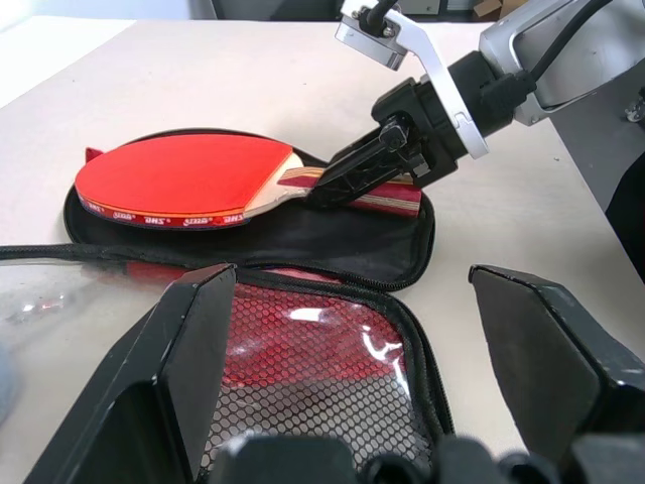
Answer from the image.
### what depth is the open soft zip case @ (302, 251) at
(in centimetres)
25.5

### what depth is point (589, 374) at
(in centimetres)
6.1

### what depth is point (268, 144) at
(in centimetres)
31.3

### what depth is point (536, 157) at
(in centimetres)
34.7

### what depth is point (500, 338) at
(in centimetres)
8.9

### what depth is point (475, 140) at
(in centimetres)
21.6

